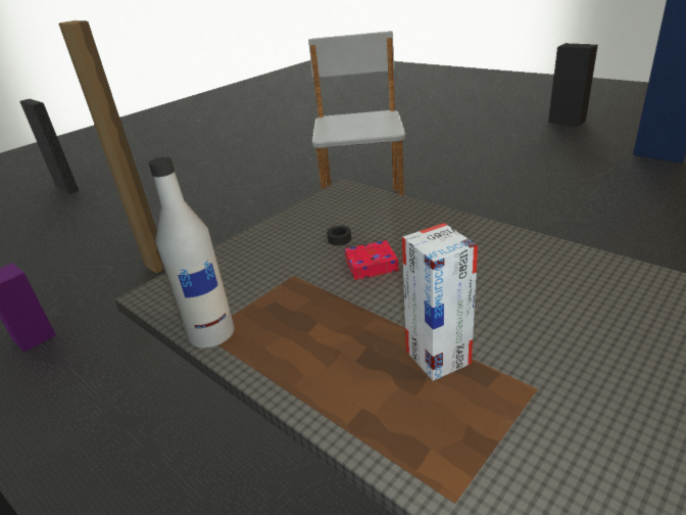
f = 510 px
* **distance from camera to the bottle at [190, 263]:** 29.1 inches
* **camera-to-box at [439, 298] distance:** 25.3 inches
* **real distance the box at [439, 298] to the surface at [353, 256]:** 13.3 inches
